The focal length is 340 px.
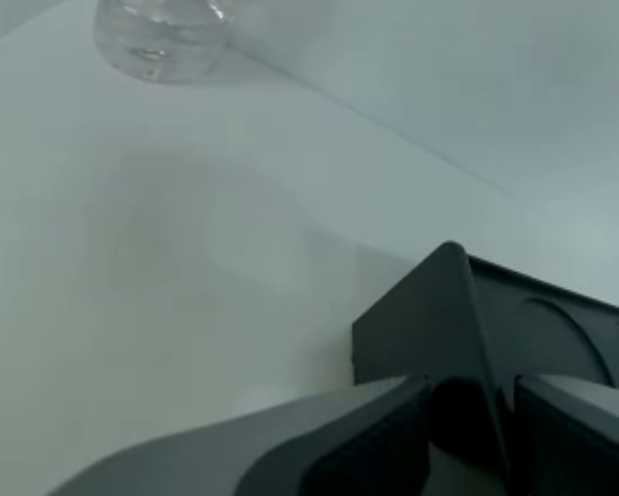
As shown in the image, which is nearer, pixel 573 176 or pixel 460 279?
pixel 460 279

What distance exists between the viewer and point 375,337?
0.481 ft

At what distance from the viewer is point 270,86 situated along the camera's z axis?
26.1 cm

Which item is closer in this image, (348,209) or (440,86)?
(348,209)

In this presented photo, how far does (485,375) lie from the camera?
9.1 cm

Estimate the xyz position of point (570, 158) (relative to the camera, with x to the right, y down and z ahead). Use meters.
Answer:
(0.281, -0.101, 0.288)

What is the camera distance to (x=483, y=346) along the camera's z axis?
94mm

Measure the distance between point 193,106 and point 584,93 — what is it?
13.06 inches

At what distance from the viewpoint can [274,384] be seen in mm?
150

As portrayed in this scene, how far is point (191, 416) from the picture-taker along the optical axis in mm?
132

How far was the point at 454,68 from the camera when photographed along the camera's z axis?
246 millimetres

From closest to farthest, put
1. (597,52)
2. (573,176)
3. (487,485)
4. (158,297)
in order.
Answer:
(487,485), (158,297), (597,52), (573,176)

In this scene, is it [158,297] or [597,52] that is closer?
[158,297]

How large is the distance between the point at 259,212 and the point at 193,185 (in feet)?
0.120

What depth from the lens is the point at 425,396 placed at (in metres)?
0.095

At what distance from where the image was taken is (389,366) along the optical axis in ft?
0.430

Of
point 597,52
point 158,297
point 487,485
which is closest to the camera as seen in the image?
point 487,485

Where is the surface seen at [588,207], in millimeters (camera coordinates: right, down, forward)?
(362, -51, 341)

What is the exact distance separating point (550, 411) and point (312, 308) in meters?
0.124

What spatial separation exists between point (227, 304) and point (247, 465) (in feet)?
0.341

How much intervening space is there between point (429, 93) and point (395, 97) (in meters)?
0.031

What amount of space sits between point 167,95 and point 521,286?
0.227m

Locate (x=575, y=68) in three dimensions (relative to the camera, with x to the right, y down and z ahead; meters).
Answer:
(0.224, -0.167, 0.213)
